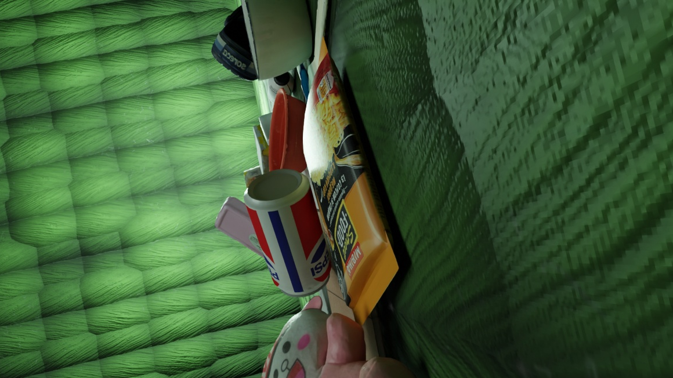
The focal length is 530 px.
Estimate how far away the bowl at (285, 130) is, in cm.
72.4
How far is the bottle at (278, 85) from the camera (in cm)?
85.6
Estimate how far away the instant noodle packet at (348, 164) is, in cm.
48.1
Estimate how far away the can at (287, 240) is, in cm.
57.8
